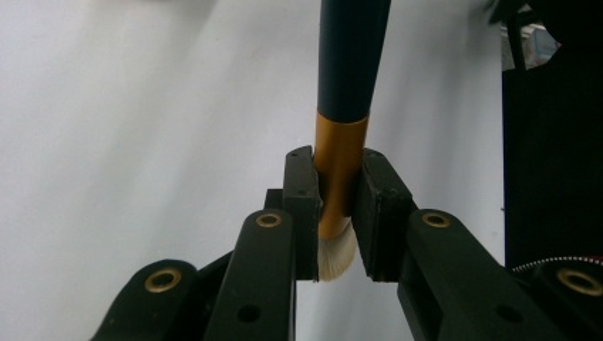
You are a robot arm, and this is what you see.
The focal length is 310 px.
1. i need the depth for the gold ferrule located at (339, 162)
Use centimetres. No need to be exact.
9 centimetres.
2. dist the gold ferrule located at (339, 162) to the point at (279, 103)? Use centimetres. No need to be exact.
15 centimetres.
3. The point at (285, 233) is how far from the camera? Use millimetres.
69 millimetres.
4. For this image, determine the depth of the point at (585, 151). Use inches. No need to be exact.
9 inches.
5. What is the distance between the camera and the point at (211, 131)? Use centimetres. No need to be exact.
22 centimetres.
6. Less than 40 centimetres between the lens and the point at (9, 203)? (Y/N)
Y.
